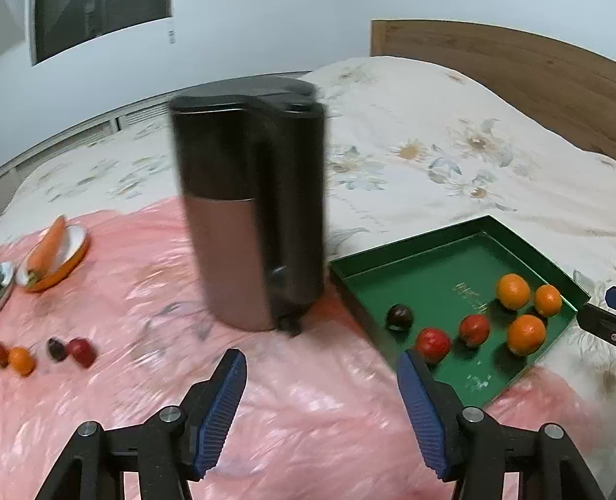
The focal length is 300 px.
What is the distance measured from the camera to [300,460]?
7.12 inches

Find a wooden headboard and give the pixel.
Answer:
[562,84]

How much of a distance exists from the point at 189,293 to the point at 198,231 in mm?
124

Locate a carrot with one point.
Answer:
(51, 252)

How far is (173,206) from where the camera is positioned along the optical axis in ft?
1.61

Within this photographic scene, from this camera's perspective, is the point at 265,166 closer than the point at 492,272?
Yes

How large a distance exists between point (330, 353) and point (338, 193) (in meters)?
0.31

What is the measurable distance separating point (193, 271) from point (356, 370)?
0.801 ft

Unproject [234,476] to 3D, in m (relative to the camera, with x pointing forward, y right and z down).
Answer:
(0.171, -0.057, 0.166)

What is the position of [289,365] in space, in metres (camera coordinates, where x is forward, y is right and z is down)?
(0.264, -0.018, 0.107)

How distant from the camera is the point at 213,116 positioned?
0.602ft

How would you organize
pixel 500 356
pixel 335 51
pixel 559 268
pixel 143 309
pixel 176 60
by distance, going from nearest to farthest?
pixel 500 356, pixel 143 309, pixel 559 268, pixel 176 60, pixel 335 51

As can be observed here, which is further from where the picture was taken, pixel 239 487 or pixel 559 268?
pixel 559 268

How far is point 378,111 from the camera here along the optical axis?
0.76 m

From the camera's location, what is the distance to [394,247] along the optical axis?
0.37 metres

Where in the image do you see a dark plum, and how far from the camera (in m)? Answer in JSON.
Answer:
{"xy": [399, 317], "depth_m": 0.280}

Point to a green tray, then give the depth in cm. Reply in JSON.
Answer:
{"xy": [420, 252], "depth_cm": 39.3}

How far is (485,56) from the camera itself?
91.3cm

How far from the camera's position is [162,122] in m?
1.12

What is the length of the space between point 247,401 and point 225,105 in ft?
0.76

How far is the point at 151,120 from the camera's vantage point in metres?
1.17
